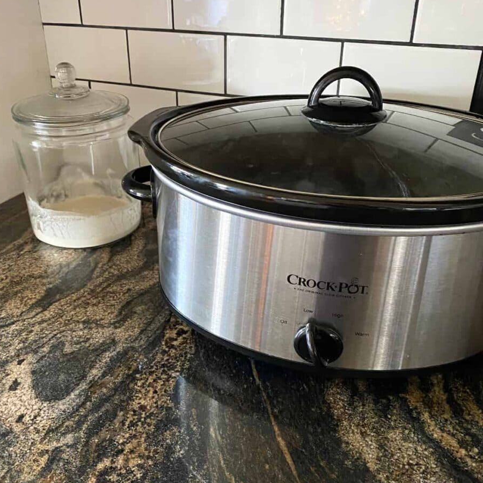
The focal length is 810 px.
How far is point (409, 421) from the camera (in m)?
0.78
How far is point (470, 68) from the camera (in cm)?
93.2
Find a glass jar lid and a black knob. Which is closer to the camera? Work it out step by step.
Glass jar lid: at (70, 103), depth ~ 102.3 cm
Black knob: at (344, 105), depth ~ 82.5 cm
Comparison: 82.5 < 102.3
Closer: black knob
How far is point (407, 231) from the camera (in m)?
0.71
